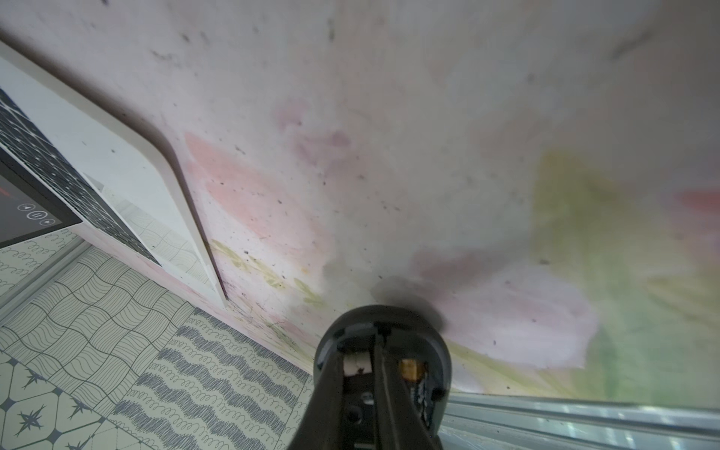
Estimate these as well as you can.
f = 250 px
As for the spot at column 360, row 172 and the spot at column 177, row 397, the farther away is the spot at column 177, row 397.
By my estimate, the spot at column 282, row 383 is 67.0 cm from the camera.
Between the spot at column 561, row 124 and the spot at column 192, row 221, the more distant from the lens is the spot at column 192, row 221.
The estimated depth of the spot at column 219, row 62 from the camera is 6.5 cm.
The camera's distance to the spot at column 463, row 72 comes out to 4.4 cm.
